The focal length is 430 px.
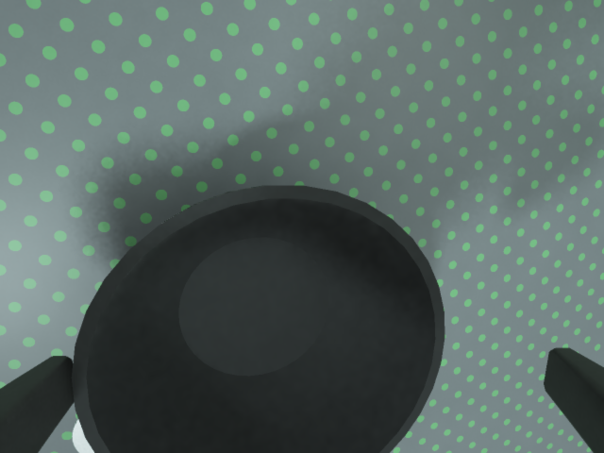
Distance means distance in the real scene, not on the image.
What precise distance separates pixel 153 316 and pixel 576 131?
0.160 metres

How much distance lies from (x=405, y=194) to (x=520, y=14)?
0.225 feet

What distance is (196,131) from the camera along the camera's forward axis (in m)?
0.124

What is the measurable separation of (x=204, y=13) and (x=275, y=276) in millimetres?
79

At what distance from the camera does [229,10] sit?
11.8 cm

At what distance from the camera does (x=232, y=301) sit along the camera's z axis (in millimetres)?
137

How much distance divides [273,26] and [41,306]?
10.5 centimetres

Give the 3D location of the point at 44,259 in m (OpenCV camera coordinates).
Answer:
(-0.073, 0.009, 0.123)

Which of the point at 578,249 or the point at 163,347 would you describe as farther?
the point at 578,249

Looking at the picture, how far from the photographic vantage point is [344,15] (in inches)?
4.95

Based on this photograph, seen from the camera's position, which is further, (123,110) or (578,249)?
(578,249)

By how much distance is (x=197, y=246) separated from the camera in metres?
0.124

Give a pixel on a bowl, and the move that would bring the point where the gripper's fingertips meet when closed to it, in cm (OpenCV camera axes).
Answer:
(261, 331), offset (-1.5, 0.2, 4.4)

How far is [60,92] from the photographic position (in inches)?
4.43

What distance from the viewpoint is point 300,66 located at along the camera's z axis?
0.415 feet

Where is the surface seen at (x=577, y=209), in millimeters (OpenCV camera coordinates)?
(108, -6, 168)

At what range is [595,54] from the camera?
0.497 ft

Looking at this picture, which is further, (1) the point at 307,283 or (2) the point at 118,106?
(1) the point at 307,283
